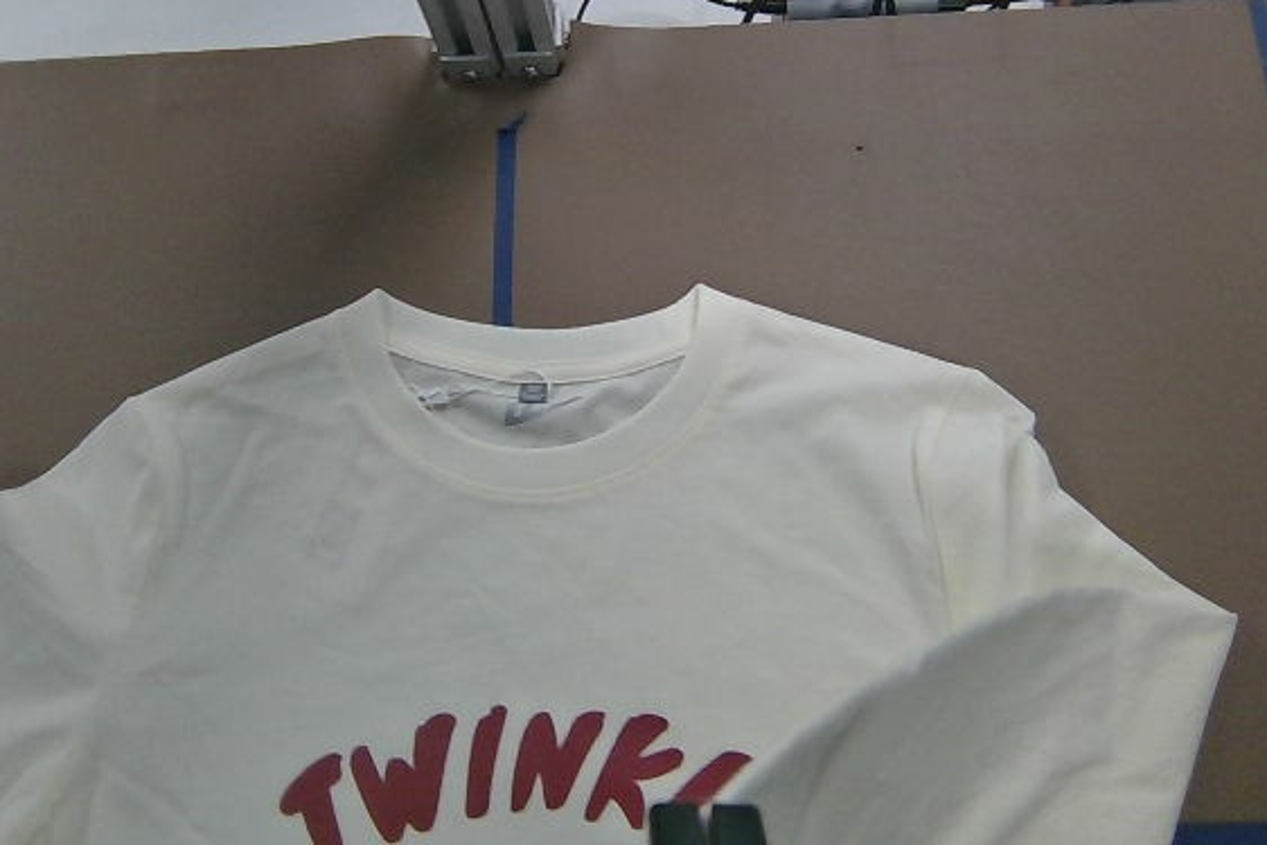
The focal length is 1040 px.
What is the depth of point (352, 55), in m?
0.580
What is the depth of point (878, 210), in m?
0.529
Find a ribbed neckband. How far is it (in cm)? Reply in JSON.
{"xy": [690, 332], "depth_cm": 51.5}
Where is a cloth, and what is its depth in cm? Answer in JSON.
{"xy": [404, 573], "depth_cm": 48.5}
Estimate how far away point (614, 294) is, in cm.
52.5
